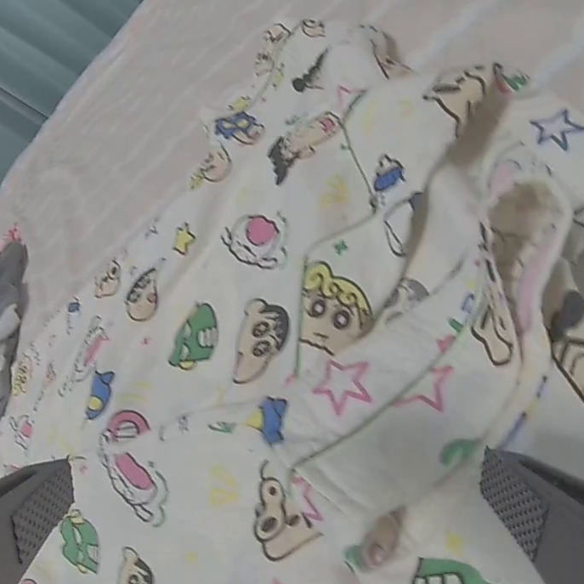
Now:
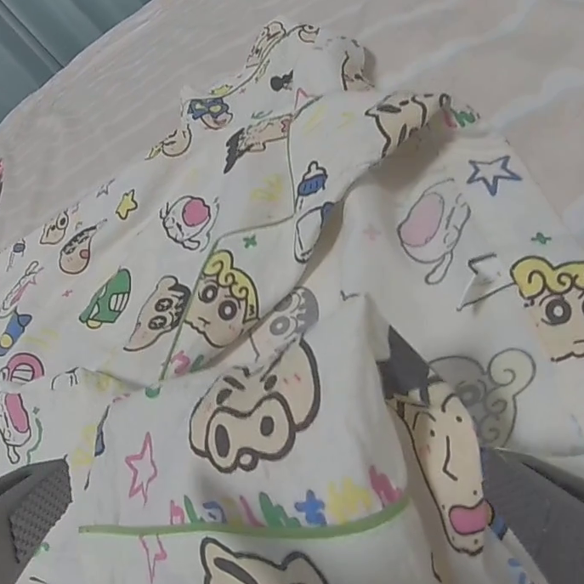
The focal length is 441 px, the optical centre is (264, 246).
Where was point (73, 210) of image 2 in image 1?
[122, 257]
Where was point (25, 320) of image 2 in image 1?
[108, 377]
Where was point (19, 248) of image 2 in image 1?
[74, 307]
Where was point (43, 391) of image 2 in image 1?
[153, 444]
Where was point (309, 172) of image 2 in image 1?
[382, 167]
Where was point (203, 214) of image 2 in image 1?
[270, 230]
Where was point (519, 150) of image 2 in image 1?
[574, 102]
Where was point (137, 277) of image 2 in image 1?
[219, 308]
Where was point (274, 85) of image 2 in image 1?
[298, 87]
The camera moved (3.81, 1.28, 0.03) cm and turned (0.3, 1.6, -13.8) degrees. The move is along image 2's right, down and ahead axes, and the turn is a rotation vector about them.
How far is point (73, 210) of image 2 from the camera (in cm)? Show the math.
Match in image 1: (122, 257)
Lens distortion: too large to triangulate
Depth by eye: about 39.0 cm
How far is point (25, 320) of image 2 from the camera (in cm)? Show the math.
Match in image 1: (108, 377)
Lens distortion: too large to triangulate
Depth by eye: about 32.3 cm
